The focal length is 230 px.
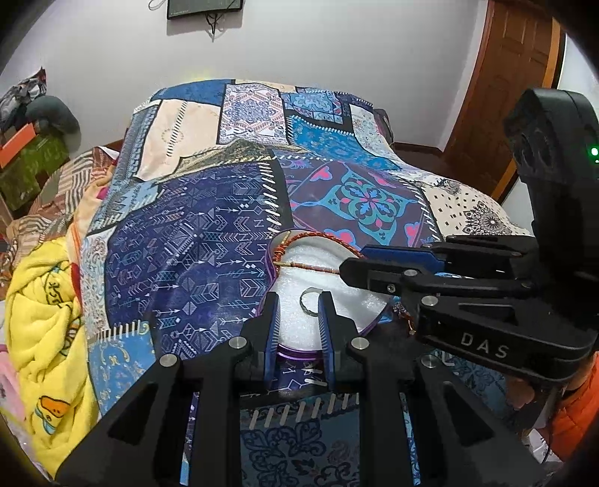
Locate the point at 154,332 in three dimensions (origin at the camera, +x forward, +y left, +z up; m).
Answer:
(0.146, 0.116, -0.072)

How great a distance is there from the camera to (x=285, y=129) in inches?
20.62

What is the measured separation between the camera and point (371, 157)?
54.7 centimetres

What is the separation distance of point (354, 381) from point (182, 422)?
59 millimetres

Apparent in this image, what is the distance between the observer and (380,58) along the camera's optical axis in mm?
1119

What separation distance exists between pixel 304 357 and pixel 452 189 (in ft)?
1.261

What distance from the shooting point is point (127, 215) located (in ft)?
0.730

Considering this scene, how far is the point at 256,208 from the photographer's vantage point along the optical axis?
22.5 cm

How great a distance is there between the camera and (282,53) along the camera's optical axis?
3.290 feet

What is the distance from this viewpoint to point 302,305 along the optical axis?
14.9 centimetres

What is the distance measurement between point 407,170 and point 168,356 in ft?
1.785

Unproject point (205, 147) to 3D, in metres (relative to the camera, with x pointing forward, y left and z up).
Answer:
(0.422, 0.198, 0.195)

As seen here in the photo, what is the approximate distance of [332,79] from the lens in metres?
1.205

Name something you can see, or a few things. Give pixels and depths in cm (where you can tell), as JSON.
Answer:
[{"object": "silver ring", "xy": [310, 301]}, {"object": "wooden door", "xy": [501, 97]}, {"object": "round purple-rimmed jewelry box", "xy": [369, 325], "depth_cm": 13.7}, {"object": "yellow blanket", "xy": [45, 330]}, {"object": "patchwork bedspread", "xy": [195, 240], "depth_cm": 18.5}]

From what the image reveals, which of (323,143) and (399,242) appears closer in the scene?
(399,242)

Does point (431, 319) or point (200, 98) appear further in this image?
point (200, 98)

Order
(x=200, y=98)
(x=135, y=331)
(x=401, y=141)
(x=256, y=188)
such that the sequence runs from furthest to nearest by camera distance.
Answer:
(x=401, y=141)
(x=200, y=98)
(x=256, y=188)
(x=135, y=331)

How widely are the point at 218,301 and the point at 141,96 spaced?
1.439 m
